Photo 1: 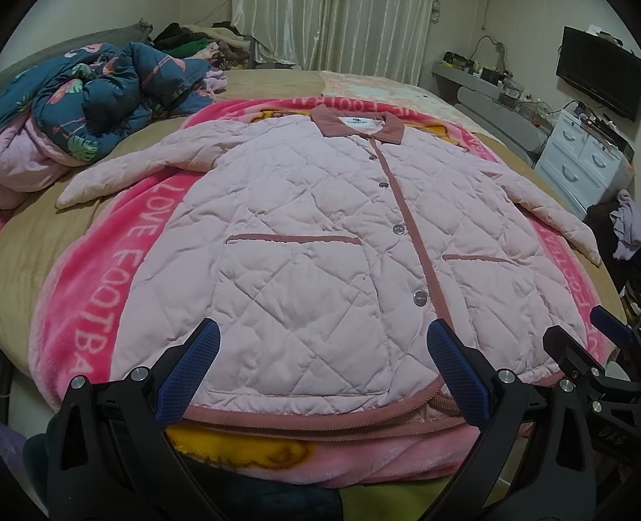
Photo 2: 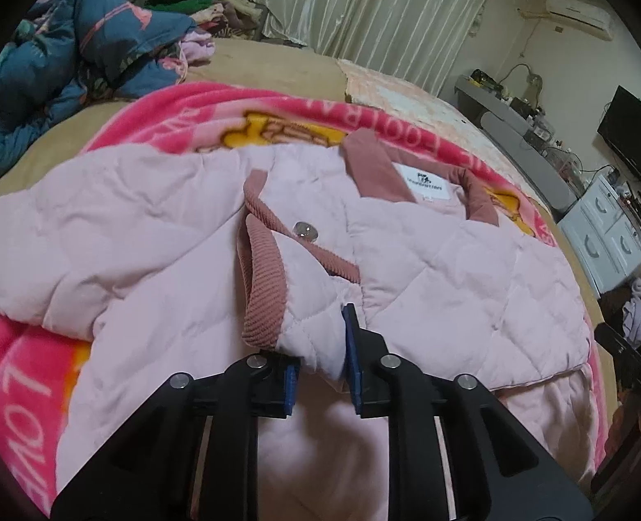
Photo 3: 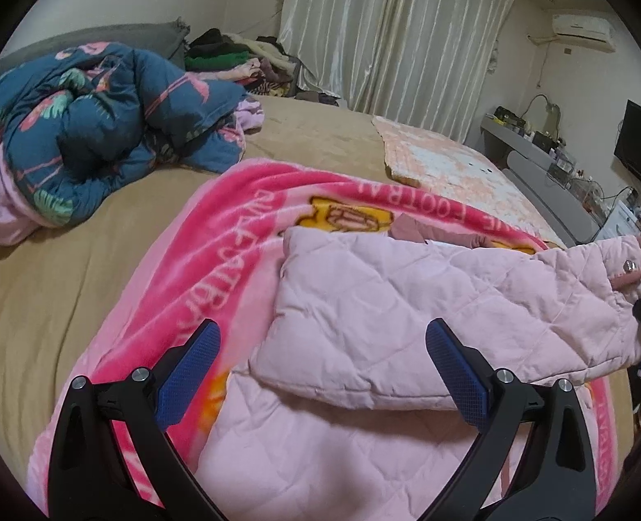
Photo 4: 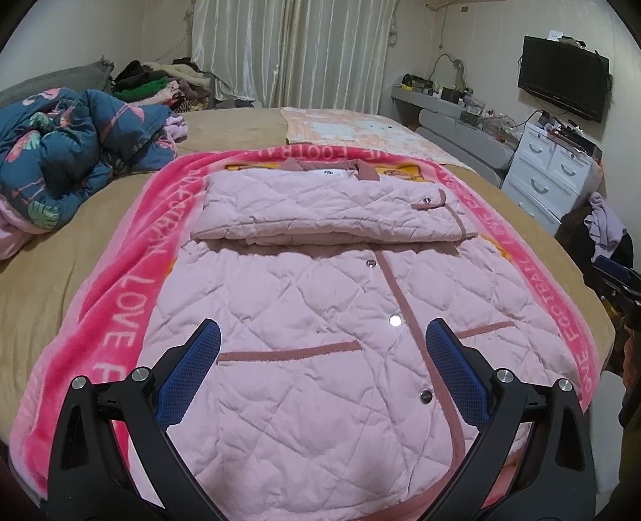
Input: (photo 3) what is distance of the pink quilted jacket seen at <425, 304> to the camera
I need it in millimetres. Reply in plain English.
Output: It's 234mm away.
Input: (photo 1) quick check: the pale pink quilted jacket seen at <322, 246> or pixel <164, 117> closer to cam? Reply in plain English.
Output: Going with the pale pink quilted jacket seen at <322, 246>.
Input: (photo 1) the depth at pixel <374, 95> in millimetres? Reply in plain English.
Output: It's about 912mm away.
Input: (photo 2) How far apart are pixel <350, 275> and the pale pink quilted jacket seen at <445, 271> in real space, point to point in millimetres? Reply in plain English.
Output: ~75mm
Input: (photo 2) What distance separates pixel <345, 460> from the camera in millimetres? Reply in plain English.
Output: Depth: 102mm.
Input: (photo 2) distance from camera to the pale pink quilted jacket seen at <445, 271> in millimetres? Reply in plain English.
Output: It's 165mm away.
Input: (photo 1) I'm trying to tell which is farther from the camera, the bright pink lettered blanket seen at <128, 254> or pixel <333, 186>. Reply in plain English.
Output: Pixel <333, 186>, I'd say.
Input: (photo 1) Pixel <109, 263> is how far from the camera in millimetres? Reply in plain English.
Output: The camera is 236mm from pixel <109, 263>.
